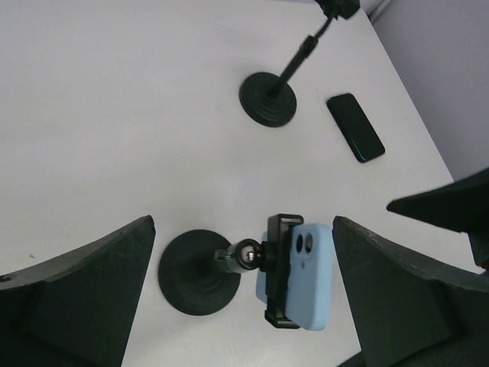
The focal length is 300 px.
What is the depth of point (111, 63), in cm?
46.7
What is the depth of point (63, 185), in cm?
38.2
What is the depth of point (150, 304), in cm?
37.3
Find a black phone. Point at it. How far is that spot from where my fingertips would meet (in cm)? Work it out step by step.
Where the fingertips would meet: pixel (243, 222), depth ~ 14.9 cm
Black phone: pixel (355, 126), depth ~ 61.1 cm
Forward = object depth - fingertip depth = 61.1 - 14.9 = 46.2 cm
Right of the fingertips ~ 22.5 cm
Down from the fingertips ~ -14.3 cm
Straight-line distance = sqrt(forward**2 + right**2 + down**2) = sqrt(46.2**2 + 22.5**2 + (-14.3)**2) = 53.3 cm
